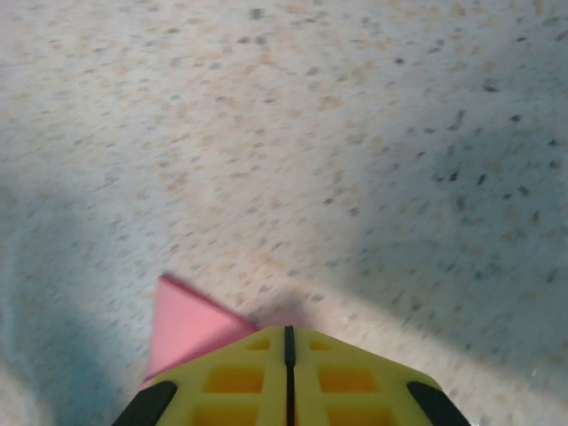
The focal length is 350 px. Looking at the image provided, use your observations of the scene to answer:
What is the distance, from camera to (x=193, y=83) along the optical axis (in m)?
0.130

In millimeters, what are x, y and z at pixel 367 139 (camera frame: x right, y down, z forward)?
(24, -22, 101)

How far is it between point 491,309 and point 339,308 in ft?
0.140

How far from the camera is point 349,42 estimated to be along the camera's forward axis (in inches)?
3.97

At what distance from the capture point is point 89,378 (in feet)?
0.609

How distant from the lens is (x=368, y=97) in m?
0.100

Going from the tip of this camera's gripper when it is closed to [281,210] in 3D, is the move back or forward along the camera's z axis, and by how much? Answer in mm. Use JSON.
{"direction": "forward", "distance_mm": 25}

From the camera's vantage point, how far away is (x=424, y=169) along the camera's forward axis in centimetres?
9.5

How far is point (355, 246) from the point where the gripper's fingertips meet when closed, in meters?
0.035

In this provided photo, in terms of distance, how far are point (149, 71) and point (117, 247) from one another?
0.262 ft

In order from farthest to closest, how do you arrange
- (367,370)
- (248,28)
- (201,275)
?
(201,275) → (248,28) → (367,370)

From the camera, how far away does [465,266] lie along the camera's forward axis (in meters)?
0.093

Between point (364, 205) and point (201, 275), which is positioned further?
point (201, 275)

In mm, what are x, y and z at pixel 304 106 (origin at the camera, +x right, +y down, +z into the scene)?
(6, -35, 110)

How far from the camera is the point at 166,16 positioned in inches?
5.22

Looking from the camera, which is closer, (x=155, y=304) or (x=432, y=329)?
(x=432, y=329)

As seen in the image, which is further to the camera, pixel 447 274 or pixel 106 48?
pixel 106 48

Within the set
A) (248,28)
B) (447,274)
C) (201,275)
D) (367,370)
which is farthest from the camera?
(201,275)

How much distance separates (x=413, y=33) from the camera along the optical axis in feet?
0.303

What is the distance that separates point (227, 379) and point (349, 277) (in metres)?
0.051

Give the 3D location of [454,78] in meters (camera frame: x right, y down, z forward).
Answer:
(0.044, -0.036, 0.089)

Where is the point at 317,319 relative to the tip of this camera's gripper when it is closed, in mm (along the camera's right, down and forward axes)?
(9, 0, 23)

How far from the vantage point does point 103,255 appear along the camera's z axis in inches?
6.60

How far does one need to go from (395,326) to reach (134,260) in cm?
11.5

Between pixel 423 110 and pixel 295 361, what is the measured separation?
72 mm

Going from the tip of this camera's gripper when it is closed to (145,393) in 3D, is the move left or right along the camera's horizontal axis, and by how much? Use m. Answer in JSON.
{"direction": "left", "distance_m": 0.026}
